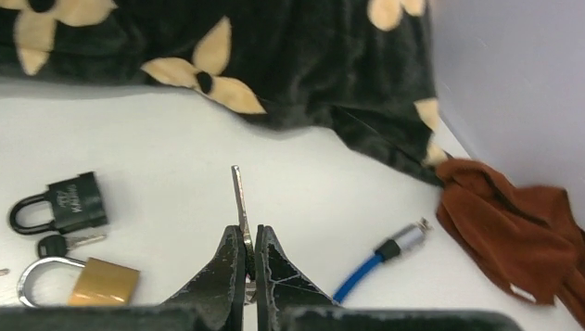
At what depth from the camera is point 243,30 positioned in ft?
1.499

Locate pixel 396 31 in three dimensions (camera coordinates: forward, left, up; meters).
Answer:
(0.480, -0.117, 0.154)

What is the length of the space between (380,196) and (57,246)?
37.6 cm

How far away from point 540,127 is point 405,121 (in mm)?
186

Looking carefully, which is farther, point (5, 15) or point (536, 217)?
point (536, 217)

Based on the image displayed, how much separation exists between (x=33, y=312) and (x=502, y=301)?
0.551 m

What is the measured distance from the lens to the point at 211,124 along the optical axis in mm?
508

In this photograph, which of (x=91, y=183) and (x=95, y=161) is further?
(x=95, y=161)

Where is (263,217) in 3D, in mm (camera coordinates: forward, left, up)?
(456, 34, -60)

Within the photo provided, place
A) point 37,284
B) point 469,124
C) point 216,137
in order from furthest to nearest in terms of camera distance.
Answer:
point 469,124, point 216,137, point 37,284

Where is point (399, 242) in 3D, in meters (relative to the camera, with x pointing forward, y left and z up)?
(0.467, -0.121, -0.089)

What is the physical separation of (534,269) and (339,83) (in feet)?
1.084

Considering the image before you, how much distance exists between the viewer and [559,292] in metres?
0.513

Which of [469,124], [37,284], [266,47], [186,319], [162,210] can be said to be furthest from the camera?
[469,124]

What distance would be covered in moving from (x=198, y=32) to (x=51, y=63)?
17.0 centimetres

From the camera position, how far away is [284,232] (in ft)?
1.489

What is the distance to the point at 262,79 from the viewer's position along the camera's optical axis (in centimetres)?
48.5

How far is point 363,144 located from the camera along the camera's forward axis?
541 mm

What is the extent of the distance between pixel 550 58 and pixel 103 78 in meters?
0.549

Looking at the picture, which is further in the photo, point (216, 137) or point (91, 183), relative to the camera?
point (216, 137)

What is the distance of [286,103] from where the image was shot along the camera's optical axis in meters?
0.496

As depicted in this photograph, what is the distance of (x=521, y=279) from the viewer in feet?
1.643

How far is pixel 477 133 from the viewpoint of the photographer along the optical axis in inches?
25.02
